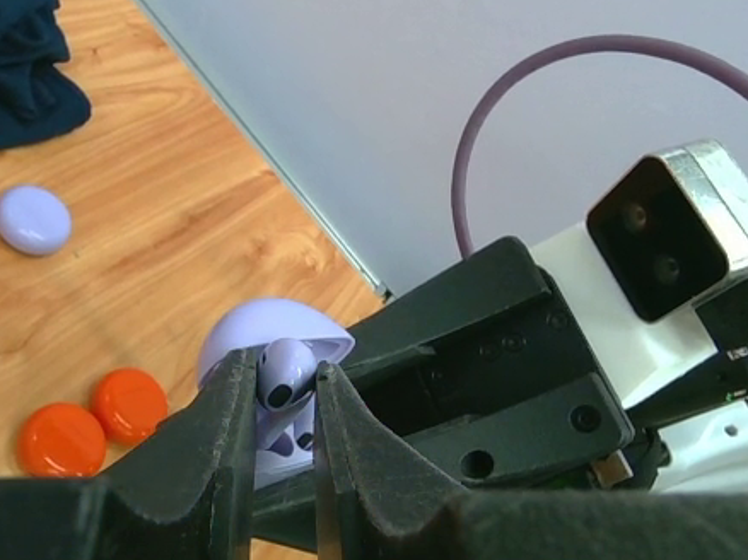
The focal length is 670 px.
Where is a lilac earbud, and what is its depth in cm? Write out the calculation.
Pixel: (286, 366)
Edges: (284, 406), (289, 338)
Size in the image = sqrt((289 - 284)^2 + (406 - 338)^2) = 68 px
Actual size: about 1.4 cm
Distance from the camera = focal length * actual size / size in the image = 670 * 1.4 / 68 = 13.8 cm
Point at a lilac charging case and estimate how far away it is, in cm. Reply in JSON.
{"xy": [255, 323], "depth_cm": 15.3}
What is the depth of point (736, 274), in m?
0.173
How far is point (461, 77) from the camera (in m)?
0.650
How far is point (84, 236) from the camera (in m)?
0.474
